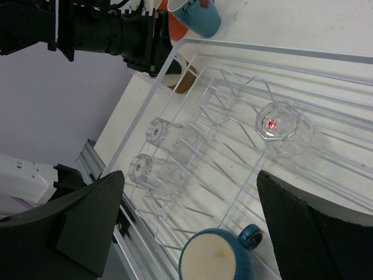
sideways alignment to the light blue mug at x=198, y=14 (meters; use signs: + is right)	0.015
forward gap from the fingertips along the gripper's axis to the light blue mug at x=198, y=14 (meters)	0.408
